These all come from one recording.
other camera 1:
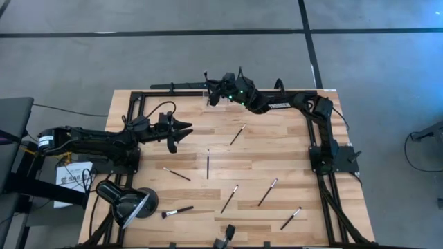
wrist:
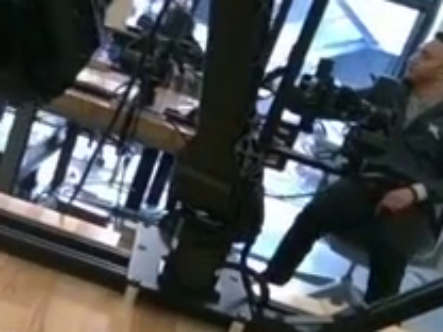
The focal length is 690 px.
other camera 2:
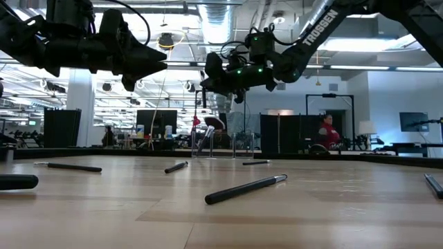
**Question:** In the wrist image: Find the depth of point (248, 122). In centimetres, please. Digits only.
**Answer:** 62.9

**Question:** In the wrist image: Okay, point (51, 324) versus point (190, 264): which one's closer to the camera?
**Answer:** point (51, 324)

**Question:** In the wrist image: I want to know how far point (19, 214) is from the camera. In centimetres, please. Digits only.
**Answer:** 76.5

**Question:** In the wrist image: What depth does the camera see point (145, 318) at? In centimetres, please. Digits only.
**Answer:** 64.2

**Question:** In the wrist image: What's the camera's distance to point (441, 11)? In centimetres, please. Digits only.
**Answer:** 411.3

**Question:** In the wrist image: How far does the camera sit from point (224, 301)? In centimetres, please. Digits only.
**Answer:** 69.4

